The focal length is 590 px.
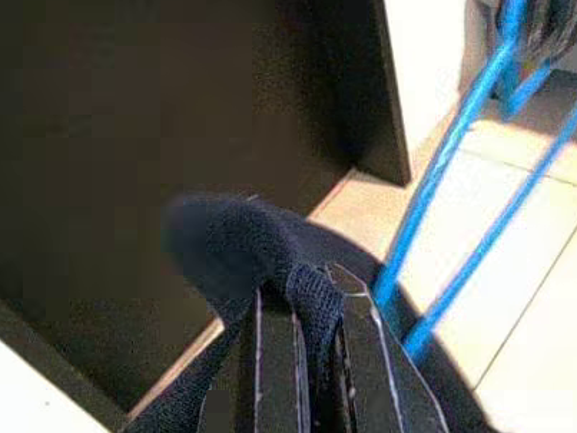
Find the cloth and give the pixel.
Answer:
(239, 255)

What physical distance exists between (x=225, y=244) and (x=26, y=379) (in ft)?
2.31

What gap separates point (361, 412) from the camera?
0.234 feet

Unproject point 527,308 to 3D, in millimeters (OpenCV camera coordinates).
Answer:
(419, 161, 1056)

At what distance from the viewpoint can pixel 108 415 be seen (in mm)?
880

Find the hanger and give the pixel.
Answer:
(441, 158)

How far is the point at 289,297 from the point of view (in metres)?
0.09

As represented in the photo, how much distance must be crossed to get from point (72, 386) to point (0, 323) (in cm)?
17.2

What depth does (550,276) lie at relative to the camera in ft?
3.58

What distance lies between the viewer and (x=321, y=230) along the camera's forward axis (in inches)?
4.63

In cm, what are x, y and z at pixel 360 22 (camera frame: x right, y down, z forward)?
(12.4, -33.8, 100.0)

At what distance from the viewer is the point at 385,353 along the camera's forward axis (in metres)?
0.08

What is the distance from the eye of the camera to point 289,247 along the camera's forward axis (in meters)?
0.10

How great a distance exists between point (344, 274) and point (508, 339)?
1.01 metres

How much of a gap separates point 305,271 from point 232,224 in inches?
1.07

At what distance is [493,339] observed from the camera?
1.02 m
